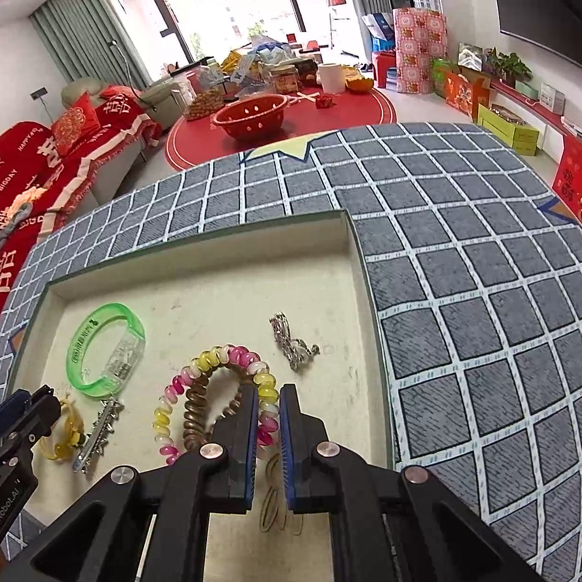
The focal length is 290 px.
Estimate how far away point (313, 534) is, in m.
0.110
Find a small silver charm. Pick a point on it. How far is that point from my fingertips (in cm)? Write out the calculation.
Where the fingertips would meet: at (268, 402), depth ≈ 12.9 cm
Small silver charm: at (296, 349), depth ≈ 15.2 cm
Ahead = object depth - fingertip depth = 15.2 - 12.9 = 2.3 cm
Right of the fingertips ≈ 1.5 cm
Down from the fingertips ≈ -2.2 cm
Distance = sqrt(ahead^2 + right^2 + down^2) = sqrt(2.3^2 + 1.5^2 + (-2.2)^2) = 3.5 cm
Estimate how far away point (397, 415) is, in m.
0.130
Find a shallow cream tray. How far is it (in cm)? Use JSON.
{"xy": [201, 292], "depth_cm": 20.2}
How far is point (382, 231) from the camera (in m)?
0.190
